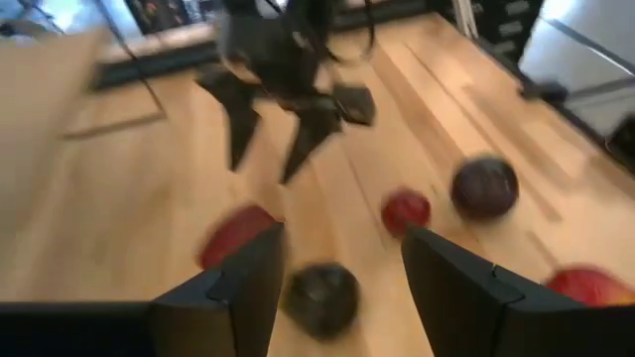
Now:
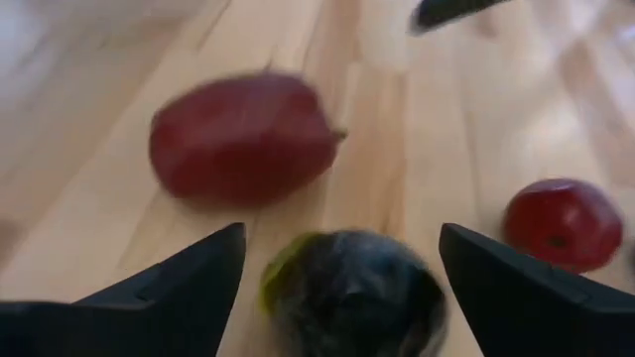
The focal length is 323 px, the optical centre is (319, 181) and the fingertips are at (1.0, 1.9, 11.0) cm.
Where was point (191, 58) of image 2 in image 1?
[188, 212]
